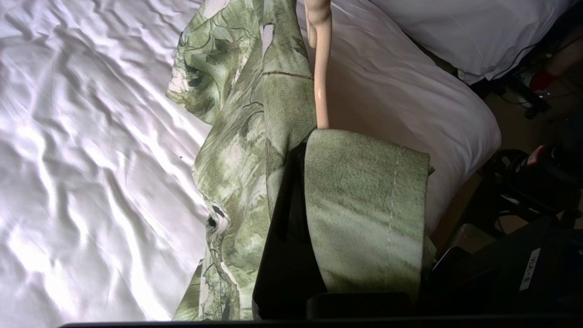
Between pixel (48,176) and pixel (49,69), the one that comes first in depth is pixel (48,176).
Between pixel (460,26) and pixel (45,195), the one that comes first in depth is pixel (45,195).
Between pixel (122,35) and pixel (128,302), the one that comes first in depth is pixel (128,302).
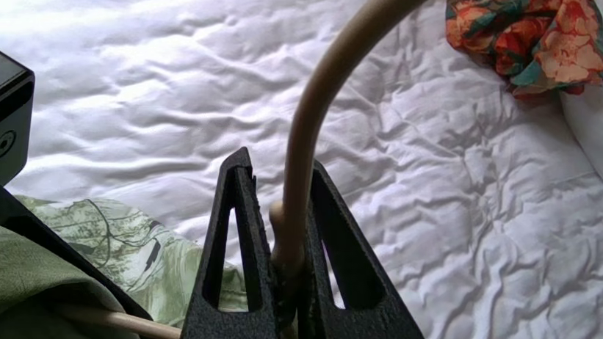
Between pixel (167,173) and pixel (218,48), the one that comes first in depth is pixel (167,173).
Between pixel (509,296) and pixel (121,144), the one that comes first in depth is pixel (121,144).
